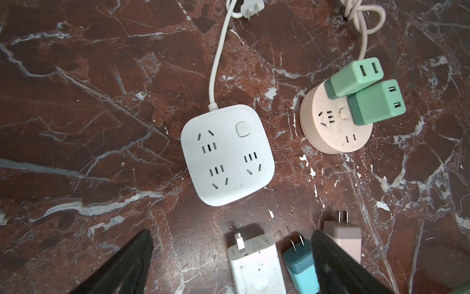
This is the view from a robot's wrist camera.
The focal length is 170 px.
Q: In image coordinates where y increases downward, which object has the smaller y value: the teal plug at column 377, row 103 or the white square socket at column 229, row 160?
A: The teal plug
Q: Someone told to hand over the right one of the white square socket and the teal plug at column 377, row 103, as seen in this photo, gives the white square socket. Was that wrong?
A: Yes
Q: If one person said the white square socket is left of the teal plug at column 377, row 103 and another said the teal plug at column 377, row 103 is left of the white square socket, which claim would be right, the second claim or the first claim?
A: The first claim
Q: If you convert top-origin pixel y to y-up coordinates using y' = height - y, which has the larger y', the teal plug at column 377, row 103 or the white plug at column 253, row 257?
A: The teal plug
